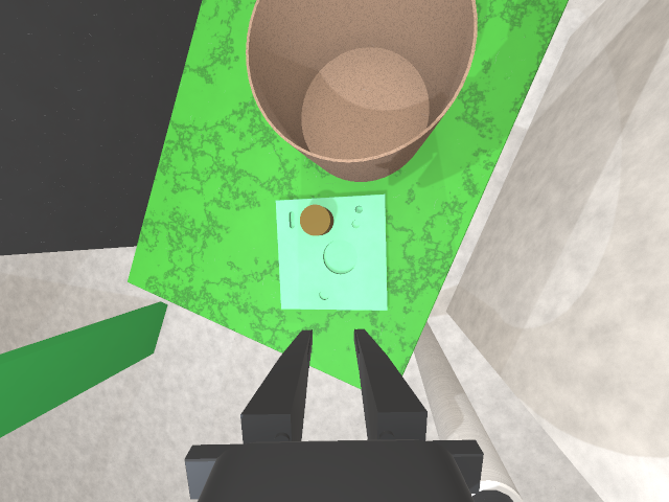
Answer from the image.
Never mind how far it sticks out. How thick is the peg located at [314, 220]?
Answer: roughly 44 millimeters
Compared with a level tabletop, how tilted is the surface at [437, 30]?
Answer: roughly 86°
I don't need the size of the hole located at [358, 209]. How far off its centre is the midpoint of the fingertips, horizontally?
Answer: roughly 101 millimeters
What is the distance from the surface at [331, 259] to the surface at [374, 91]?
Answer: roughly 251 millimeters
